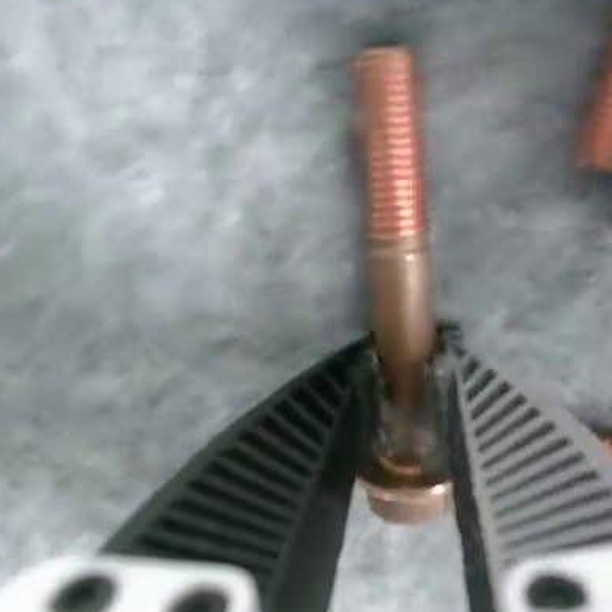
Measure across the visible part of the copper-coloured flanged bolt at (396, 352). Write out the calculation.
Real size ≈ 8.0 cm
Endpoints: (373, 48), (409, 523)
Size in pixels = √((409 − 373)² + (523 − 48)²) = 476 px
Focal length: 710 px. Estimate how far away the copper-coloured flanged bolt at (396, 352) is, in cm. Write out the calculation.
Depth = focal length × real size / size in pixels = 710 × 8.0 / 476 = 11.9 cm
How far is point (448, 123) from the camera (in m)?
0.119
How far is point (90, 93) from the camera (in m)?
0.121
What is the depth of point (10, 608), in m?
0.071
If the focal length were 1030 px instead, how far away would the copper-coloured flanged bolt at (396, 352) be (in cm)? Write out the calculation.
Depth = focal length × real size / size in pixels = 1030 × 8.0 / 476 = 17.3 cm
